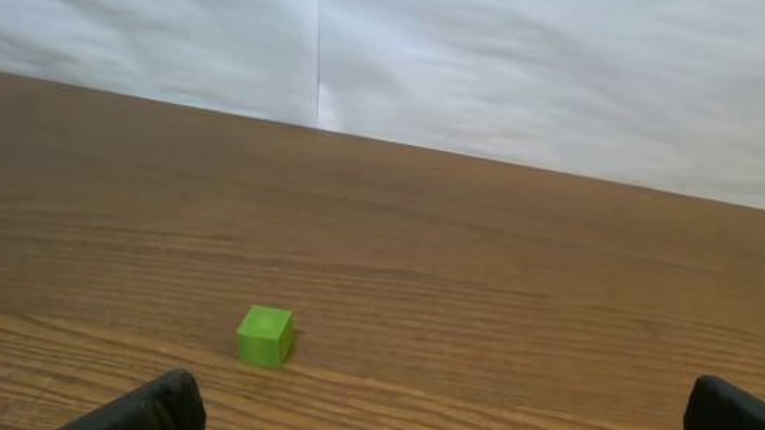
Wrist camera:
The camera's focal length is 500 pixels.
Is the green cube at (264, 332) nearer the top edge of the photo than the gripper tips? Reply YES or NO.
YES.
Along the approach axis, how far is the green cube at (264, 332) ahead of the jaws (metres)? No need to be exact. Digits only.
0.17
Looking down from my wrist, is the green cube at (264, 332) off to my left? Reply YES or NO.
YES.
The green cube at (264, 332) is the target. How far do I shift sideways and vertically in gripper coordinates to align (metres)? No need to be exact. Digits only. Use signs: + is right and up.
-0.11, -0.12
